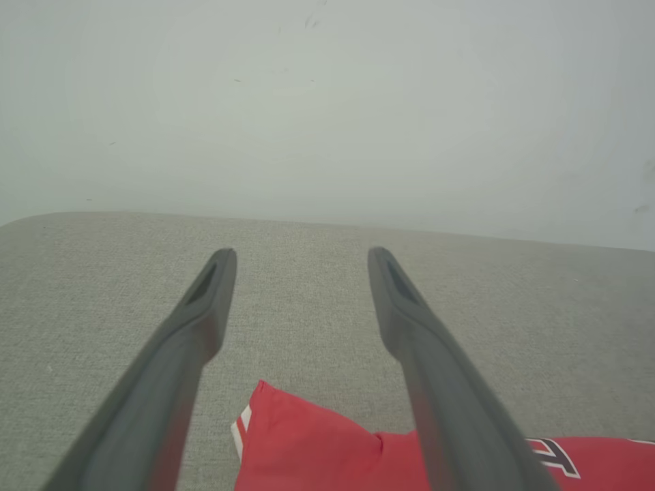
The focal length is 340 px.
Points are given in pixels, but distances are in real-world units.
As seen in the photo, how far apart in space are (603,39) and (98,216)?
0.813 meters

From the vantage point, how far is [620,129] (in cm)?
60.7

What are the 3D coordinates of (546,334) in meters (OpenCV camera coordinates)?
(0.205, 0.083, 0.320)

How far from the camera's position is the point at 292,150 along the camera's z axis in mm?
574

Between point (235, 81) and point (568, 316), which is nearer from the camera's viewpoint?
point (568, 316)

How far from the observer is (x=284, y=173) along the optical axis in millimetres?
595

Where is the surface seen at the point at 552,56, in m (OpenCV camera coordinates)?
(0.365, -0.306, 0.532)

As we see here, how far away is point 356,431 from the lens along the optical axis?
0.191 metres

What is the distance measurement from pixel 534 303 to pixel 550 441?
0.169 metres

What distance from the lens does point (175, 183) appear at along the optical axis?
58.7 cm

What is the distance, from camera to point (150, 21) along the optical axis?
45.4 centimetres

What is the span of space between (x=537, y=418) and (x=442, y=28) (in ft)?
1.702

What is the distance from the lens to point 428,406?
0.212ft

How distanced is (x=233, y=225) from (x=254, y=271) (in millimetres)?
121

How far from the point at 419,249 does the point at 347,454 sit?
296 mm

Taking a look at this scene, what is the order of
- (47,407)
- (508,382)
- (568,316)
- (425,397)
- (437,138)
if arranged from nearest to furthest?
1. (425,397)
2. (47,407)
3. (508,382)
4. (568,316)
5. (437,138)

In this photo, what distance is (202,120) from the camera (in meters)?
0.534

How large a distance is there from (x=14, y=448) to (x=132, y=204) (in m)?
0.499

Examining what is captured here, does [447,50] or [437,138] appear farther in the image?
[437,138]

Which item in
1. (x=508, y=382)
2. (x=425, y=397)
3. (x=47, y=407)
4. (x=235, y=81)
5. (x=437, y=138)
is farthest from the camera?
(x=437, y=138)

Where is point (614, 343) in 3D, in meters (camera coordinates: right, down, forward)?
(0.273, 0.094, 0.322)

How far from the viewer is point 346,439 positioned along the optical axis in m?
0.187

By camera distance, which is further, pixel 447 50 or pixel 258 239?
pixel 447 50
